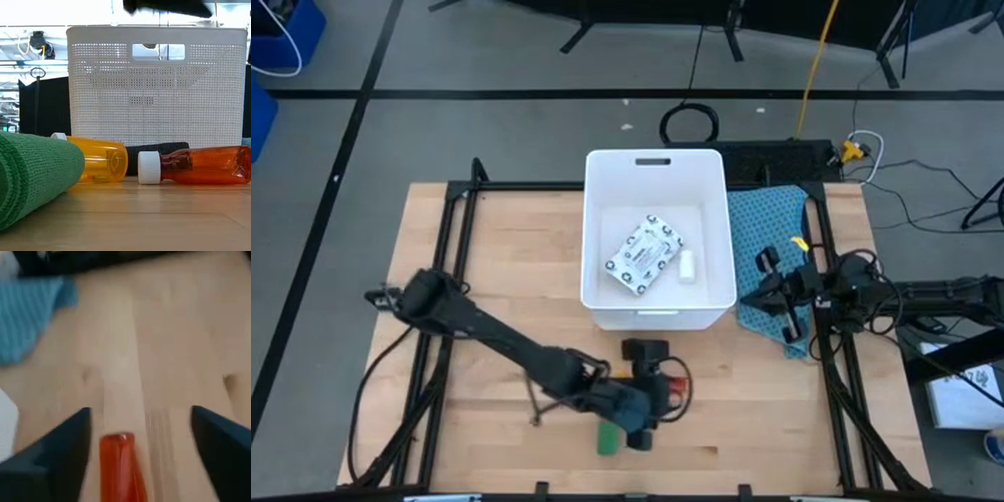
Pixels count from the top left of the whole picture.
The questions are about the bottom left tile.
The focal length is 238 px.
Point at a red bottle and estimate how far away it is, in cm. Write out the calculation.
Position in the image: (119, 465)
Opposite edges: (100, 467), (139, 466)
Apparent size = √((139 - 100)² + (467 - 466)²) = 39 px
Real size ≈ 3.7 cm
Distance from the camera = focal length · real size / apparent size = 238 · 3.7 / 39 = 22.6 cm
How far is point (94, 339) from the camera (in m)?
0.341
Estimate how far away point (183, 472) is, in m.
0.226
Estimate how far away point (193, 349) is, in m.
0.295
